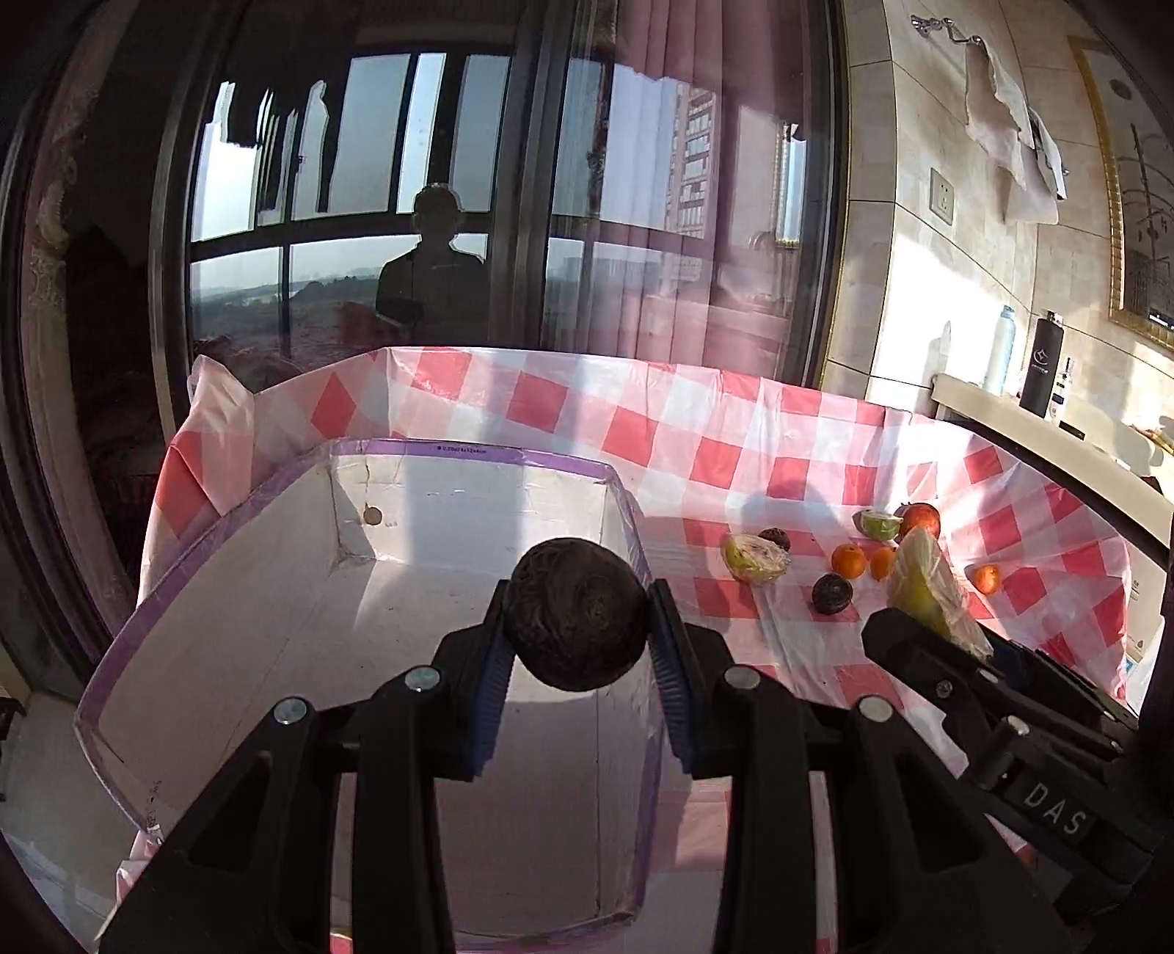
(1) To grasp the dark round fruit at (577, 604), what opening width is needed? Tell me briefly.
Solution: 0.034 m
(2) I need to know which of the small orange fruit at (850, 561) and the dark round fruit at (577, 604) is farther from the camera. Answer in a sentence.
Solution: The small orange fruit is the more distant one.
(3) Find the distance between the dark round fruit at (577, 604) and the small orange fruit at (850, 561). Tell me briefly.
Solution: About 0.433 m, straight-line.
